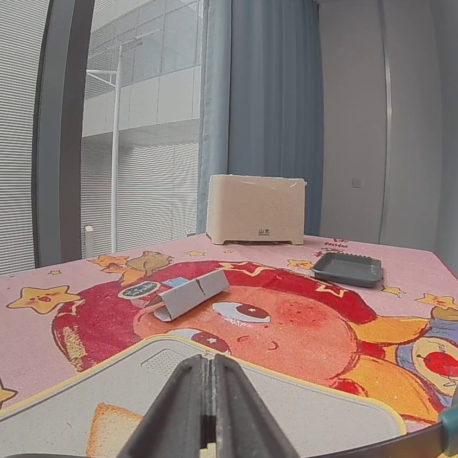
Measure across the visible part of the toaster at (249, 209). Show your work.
Actual size ≈ 23.8 cm
Endpoints: (207, 208), (304, 212)
Size in pixels = √((304 - 207)² + (212 - 208)²) = 97 px
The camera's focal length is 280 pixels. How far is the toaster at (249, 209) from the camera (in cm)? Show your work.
Distance = focal length · actual size / size in pixels = 280 · 23.8 / 97 = 68.7 cm
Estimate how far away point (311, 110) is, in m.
2.35
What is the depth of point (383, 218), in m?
2.56
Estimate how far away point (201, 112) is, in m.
1.16
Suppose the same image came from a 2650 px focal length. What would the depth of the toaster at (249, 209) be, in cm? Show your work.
Distance = focal length · actual size / size in pixels = 2650 · 23.8 / 97 = 650.2 cm
